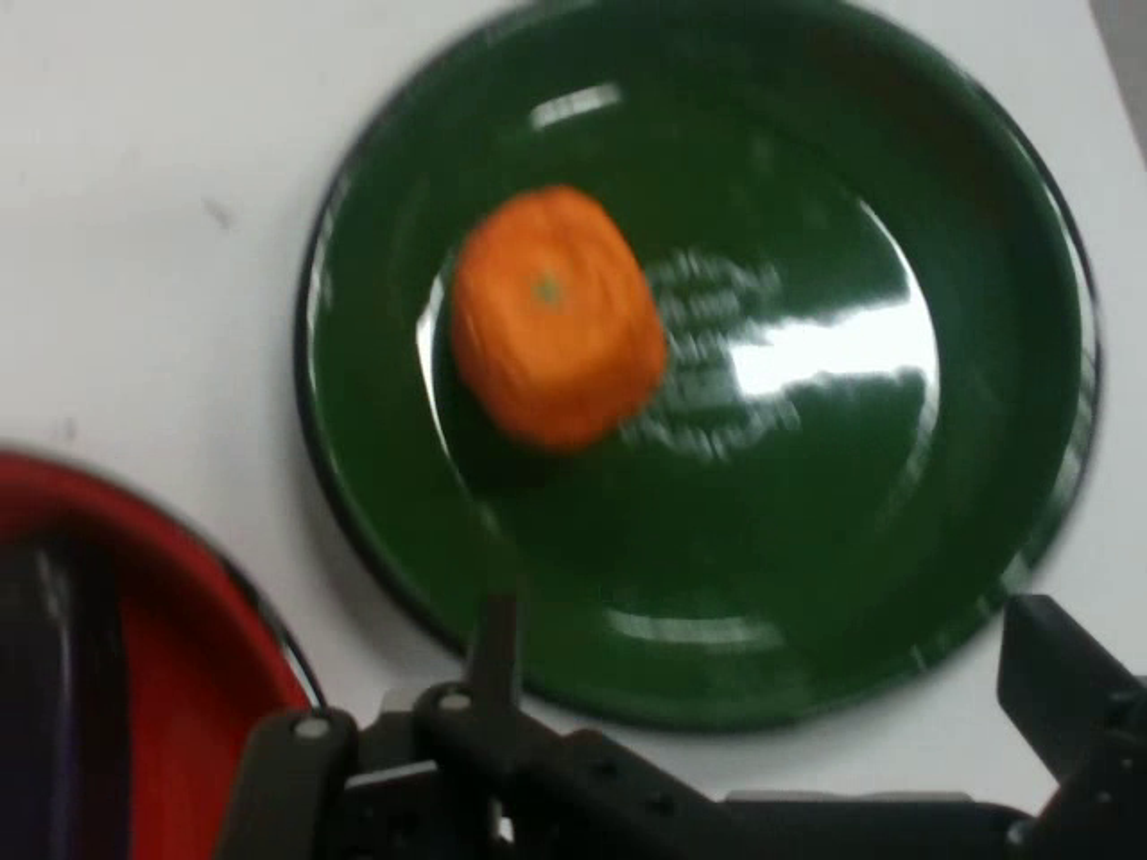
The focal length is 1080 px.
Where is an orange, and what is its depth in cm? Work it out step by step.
Position in the image: (554, 316)
Edge pixels: (495, 211), (605, 432)
Size in the image = √((605 - 495)² + (432 - 211)²) = 247 px
Physical size ≈ 6.9 cm
Depth = focal length · physical size / size in the image = 1080 · 6.9 / 247 = 30.2 cm
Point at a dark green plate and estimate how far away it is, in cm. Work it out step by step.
Position in the image: (861, 540)
Edge pixels: (298, 365), (1099, 365)
Size in the image = 1099 - 298 = 801 px
Physical size ≈ 22.8 cm
Depth = focal length · physical size / size in the image = 1080 · 22.8 / 801 = 30.7 cm
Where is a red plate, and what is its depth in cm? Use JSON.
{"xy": [162, 608], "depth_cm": 29.3}
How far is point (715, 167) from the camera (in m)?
0.346
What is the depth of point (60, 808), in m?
0.264
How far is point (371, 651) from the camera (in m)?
0.306
